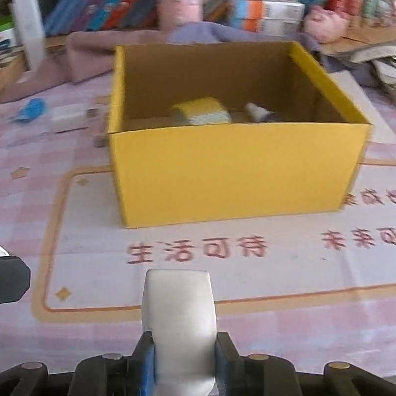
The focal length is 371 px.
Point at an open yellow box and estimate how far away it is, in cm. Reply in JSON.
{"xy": [236, 172], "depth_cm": 32.9}
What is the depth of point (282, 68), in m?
0.45
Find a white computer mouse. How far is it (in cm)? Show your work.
Pixel: (179, 329)
Endpoints: (152, 337), (217, 329)
Size in the image = sqrt((217 - 152)^2 + (337 - 329)^2) = 65 px
Actual size: about 2.3 cm
Depth = focal length * actual size / size in the image = 371 * 2.3 / 65 = 13.1 cm
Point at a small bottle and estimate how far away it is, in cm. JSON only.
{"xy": [256, 111], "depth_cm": 47.1}
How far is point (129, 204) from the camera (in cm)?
34.8
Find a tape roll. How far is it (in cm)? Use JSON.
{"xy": [200, 111], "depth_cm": 37.0}
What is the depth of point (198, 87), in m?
0.47
